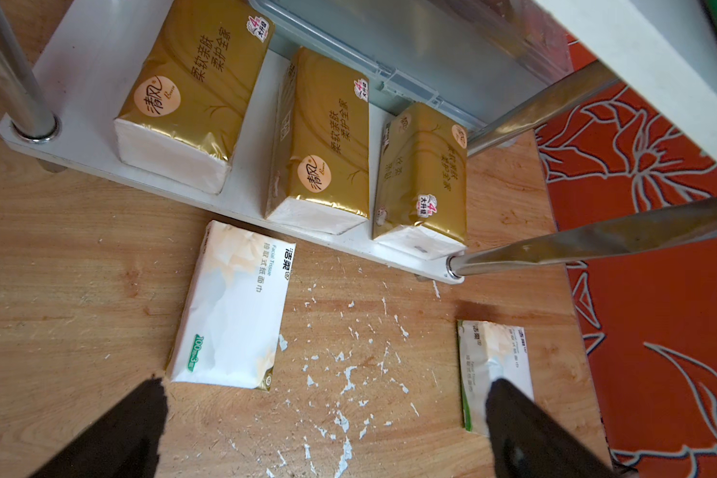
Input: Suppose you trimmed away the left half of the picture. Would most of the white pack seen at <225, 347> remain?
Output: no
Input: With columns numbered from the left edge, is the column shift that would bring the white tray seen at <87, 68> to the centre positive or negative?
Output: positive
Input: If every pixel's x were replaced by width minus x, which side would the white pack land on, right or left?
Output: right
